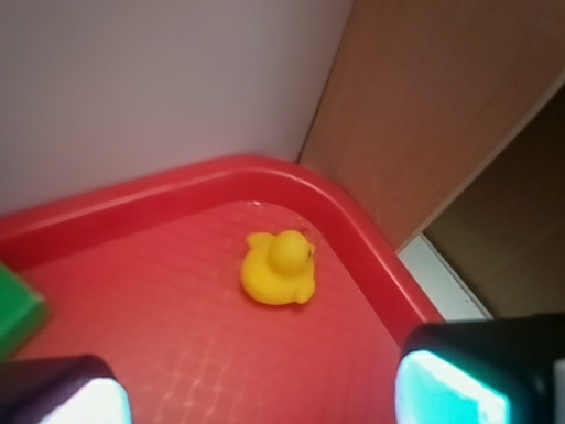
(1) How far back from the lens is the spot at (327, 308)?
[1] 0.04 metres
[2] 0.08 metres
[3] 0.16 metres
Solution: [3]
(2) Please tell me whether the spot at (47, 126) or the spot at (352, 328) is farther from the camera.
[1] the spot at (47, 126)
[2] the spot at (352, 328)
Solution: [2]
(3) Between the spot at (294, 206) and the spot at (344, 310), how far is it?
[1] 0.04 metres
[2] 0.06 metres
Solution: [2]
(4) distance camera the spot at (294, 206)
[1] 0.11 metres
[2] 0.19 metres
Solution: [2]
